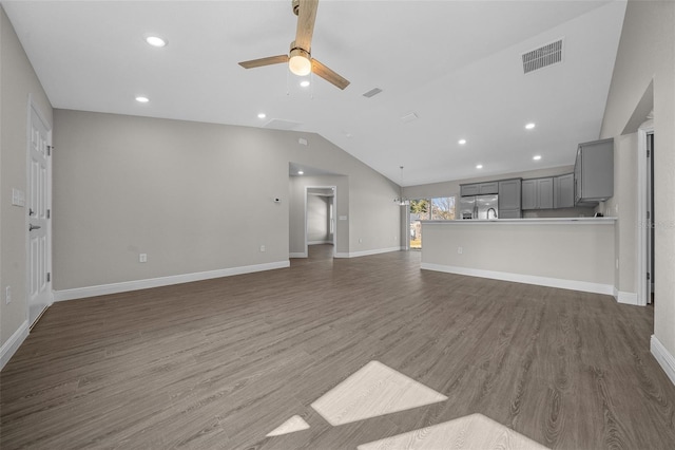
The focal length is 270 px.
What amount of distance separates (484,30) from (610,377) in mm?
3307

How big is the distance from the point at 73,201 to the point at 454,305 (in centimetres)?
528

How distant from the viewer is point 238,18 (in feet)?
8.19

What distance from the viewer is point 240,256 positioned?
17.3 ft

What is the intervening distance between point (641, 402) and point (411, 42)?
3.53 metres

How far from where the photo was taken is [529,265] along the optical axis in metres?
4.36

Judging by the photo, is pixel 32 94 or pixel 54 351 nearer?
pixel 54 351

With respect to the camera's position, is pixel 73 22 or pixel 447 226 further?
pixel 447 226

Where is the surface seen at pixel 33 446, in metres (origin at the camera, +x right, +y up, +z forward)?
(-1.38, -1.00, 1.21)

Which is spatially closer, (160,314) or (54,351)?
(54,351)

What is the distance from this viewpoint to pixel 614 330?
2438mm

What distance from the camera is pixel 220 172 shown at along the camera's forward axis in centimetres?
502

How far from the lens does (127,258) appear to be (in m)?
4.08

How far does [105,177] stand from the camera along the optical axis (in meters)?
3.95

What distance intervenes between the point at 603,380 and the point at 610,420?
0.46 metres

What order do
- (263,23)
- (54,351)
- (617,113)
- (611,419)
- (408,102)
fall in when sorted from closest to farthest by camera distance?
(611,419)
(54,351)
(263,23)
(617,113)
(408,102)

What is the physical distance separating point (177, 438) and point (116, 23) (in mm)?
3256

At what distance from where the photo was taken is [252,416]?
54.1 inches

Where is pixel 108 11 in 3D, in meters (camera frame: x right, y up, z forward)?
(-1.93, 1.80, 2.24)

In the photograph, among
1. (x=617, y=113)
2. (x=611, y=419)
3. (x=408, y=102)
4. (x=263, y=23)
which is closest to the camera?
(x=611, y=419)

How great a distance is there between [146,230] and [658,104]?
19.4 ft

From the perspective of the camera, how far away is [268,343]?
2.21 meters

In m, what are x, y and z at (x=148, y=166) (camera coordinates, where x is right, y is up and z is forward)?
(-3.05, 0.94, 4.29)
